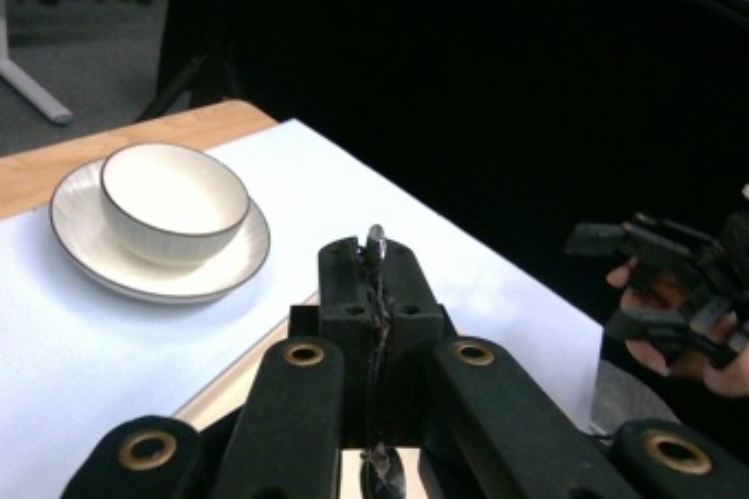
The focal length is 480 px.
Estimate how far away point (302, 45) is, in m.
1.33
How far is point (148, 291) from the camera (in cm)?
35.1
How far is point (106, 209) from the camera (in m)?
0.35
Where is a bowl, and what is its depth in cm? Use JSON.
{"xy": [174, 201], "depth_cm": 41.6}
